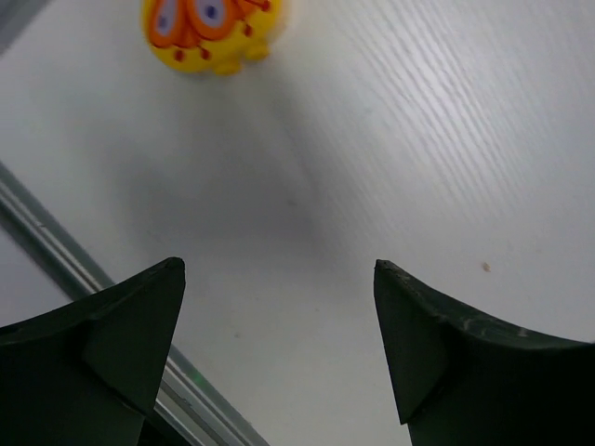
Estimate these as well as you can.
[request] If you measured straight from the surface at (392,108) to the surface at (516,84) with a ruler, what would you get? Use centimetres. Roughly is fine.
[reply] My estimate is 6 centimetres.
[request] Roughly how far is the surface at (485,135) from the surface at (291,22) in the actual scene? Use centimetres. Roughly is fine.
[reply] approx 11 centimetres
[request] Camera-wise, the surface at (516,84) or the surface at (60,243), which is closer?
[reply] Going with the surface at (516,84).
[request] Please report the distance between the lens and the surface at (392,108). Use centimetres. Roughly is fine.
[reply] 19 centimetres, roughly.
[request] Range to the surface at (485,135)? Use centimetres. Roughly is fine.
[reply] It's roughly 19 centimetres from the lens.
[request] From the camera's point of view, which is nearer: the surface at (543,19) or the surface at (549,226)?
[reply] The surface at (543,19) is in front.
